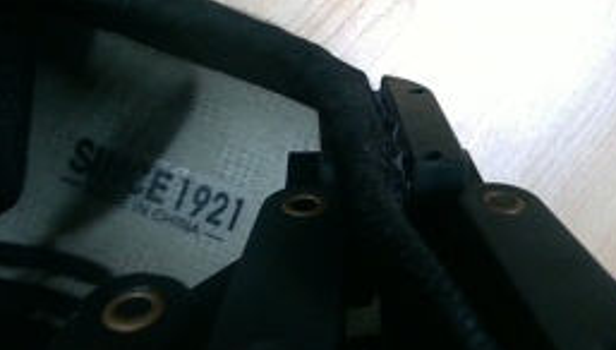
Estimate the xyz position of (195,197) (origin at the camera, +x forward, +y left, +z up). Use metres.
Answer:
(0.155, 0.033, -0.006)

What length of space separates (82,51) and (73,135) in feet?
0.08

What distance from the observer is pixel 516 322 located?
0.200ft

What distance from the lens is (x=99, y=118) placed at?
0.15 m

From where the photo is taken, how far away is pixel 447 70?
165 mm

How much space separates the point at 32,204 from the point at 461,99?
0.13 metres

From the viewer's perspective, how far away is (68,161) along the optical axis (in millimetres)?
148

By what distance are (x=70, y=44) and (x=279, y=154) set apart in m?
0.07

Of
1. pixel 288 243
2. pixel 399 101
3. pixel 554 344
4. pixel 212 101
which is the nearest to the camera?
pixel 554 344

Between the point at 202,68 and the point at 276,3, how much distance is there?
0.102ft

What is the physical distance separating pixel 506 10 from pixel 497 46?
12 mm

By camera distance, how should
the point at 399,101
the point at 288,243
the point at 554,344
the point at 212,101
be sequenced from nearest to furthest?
the point at 554,344
the point at 288,243
the point at 399,101
the point at 212,101

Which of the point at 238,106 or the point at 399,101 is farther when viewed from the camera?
the point at 238,106

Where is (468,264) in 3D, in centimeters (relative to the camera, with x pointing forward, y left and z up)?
(7.5, -2.3, -1.3)

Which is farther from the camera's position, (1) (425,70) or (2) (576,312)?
(1) (425,70)

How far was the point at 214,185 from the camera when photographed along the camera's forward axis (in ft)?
0.51

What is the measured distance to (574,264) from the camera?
0.07 m

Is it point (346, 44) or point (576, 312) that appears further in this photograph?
point (346, 44)

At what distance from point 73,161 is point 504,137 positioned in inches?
5.22

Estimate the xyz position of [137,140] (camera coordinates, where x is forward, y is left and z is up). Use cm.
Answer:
(15.0, 4.8, 1.0)

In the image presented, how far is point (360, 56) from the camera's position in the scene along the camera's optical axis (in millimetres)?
161

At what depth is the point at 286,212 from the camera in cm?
8.2

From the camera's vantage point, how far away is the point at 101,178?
0.15m
